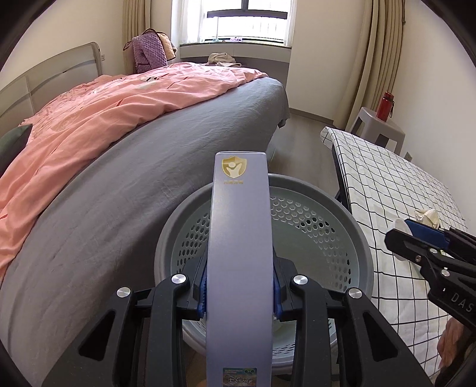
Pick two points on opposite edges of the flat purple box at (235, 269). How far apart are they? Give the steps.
Actual span ≈ 3.1 cm
Edge pixels: (206, 269), (273, 269)
Span in pixels = 273 − 206 = 67 px
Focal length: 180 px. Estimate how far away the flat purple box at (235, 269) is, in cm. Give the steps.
Depth = focal length × actual span ÷ span in pixels = 180 × 3.1 ÷ 67 = 8.3 cm
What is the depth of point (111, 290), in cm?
15.9
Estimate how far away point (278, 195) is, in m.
0.290
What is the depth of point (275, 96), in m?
0.755
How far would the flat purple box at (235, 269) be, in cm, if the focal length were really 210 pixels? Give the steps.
Depth = focal length × actual span ÷ span in pixels = 210 × 3.1 ÷ 67 = 9.7 cm
